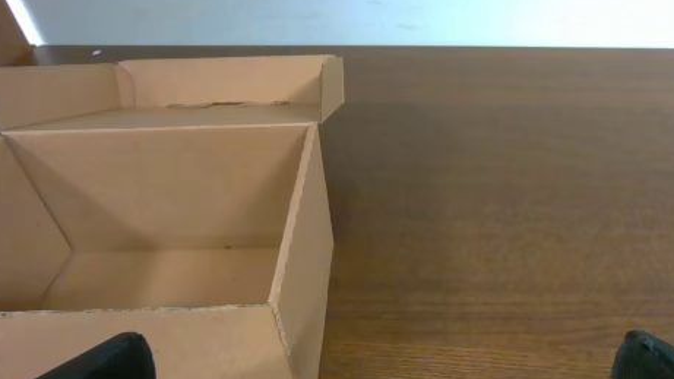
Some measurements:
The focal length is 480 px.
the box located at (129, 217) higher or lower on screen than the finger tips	Higher.
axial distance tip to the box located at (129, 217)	208 millimeters.
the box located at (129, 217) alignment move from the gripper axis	Left 176 millimeters, then down 87 millimeters.
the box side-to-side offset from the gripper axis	Left 176 millimeters.
